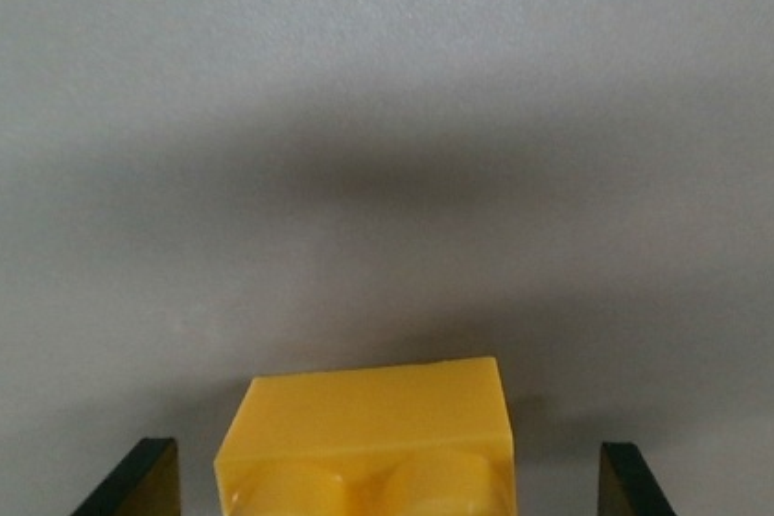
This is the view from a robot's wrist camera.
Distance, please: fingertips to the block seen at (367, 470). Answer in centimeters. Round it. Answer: 1 cm
